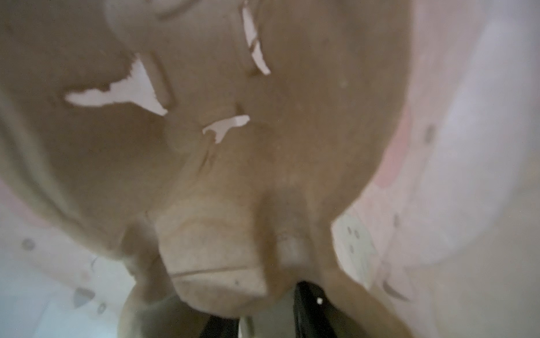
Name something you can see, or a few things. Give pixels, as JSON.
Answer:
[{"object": "brown pulp carrier", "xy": [265, 145]}]

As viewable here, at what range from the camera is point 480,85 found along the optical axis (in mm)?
171

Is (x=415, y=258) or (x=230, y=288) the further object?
(x=415, y=258)

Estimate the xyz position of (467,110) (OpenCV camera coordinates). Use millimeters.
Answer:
(164, -45, 166)

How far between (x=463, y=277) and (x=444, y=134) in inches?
4.02

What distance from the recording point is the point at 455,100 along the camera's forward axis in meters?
0.17

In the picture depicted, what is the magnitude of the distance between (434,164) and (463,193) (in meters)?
0.03

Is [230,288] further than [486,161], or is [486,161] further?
[486,161]

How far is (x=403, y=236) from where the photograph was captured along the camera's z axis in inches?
5.75

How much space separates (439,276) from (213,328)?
0.16 m

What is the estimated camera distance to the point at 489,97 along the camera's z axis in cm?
16.8

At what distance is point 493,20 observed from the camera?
0.604ft

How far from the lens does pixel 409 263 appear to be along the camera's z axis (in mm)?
142

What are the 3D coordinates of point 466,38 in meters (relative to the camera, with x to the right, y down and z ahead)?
(0.174, -0.108, 0.181)

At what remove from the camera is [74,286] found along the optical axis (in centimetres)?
14.4

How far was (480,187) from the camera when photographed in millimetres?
152

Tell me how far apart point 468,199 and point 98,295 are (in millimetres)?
293
